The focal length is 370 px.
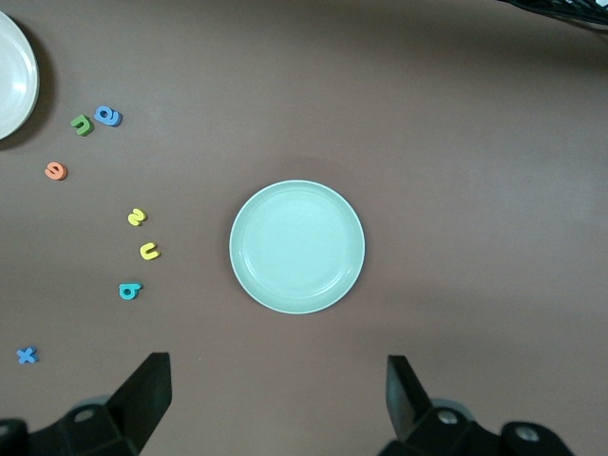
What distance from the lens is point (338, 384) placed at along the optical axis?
0.59m

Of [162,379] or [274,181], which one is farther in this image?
[274,181]

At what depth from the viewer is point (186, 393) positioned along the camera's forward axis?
0.59 meters

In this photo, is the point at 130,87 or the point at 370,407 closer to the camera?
the point at 130,87

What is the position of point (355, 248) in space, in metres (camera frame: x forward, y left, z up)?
(0.548, -0.073, -0.028)

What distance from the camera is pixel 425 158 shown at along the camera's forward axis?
550 millimetres

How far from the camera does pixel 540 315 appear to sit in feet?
1.89

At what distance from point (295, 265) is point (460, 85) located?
363mm

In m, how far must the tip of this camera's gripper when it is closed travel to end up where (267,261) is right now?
0.40

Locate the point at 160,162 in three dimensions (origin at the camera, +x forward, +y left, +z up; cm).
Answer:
(55.0, 22.0, 10.0)

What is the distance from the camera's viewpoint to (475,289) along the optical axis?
1.875 feet

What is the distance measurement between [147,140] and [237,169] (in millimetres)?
141

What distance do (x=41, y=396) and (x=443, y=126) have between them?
0.76m

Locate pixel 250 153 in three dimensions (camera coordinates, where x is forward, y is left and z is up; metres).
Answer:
(0.549, 0.084, 0.114)

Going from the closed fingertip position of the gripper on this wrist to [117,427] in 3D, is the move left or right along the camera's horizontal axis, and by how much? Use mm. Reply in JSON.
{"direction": "left", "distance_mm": 46}

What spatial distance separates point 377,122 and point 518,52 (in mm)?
229

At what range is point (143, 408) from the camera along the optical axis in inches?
4.90

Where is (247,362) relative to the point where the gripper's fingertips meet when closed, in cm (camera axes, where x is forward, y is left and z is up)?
(42.0, 8.3, -15.2)

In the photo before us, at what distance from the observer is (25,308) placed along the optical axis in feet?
1.89

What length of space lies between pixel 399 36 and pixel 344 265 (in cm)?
34.6

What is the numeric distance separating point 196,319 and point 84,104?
364 mm

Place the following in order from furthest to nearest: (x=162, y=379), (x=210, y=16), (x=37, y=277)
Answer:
(x=37, y=277)
(x=210, y=16)
(x=162, y=379)

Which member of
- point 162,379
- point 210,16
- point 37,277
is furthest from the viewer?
point 37,277

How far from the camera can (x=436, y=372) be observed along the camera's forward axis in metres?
0.58

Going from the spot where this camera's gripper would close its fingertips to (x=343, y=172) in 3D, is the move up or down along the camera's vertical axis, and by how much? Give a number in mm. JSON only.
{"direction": "up", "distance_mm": 145}

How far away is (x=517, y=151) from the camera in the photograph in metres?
0.55
